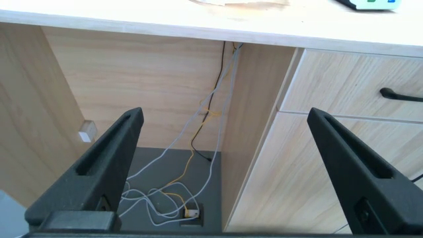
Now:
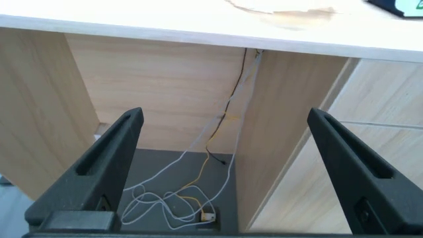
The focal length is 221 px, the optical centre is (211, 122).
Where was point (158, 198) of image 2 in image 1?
[142, 195]
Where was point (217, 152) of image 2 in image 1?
[203, 149]
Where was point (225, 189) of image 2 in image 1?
[209, 186]
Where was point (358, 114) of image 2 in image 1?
[312, 105]
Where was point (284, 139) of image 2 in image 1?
[253, 133]
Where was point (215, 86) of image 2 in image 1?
[197, 83]
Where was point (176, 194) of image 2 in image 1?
[161, 190]
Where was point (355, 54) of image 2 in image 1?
[296, 44]
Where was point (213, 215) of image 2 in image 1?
[197, 211]
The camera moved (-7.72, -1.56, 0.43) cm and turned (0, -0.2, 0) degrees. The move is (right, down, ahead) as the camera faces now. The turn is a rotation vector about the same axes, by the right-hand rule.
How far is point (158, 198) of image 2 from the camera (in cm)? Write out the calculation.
Match in image 1: (142, 195)
Lens distortion: small
Without the rotation = (142, 195) rotated by (0, 0.2, 0) degrees = (143, 195)
Shift in x = 143 - 158 = -15 px
Pixels from centre = 143 - 211 = -68 px
Depth = (focal length * move right - pixels from centre * move ahead) / shift = (221 * (-7.72) - (-68) * 0.43) / (-15) = (-1706.12 - (-29.24)) / (-15) = -1676.88 / (-15) = 111.8 cm
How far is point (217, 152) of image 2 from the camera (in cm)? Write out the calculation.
Match in image 1: (203, 149)
Lens distortion: small
Without the rotation = (203, 149) rotated by (0, 0.2, 0) degrees = (204, 149)
Shift in x = 204 - 217 = -13 px
Pixels from centre = 204 - 211 = -7 px
Depth = (focal length * move right - pixels from centre * move ahead) / shift = (221 * (-7.72) - (-7) * 0.43) / (-13) = (-1706.12 - (-3.01)) / (-13) = -1703.11 / (-13) = 131.0 cm
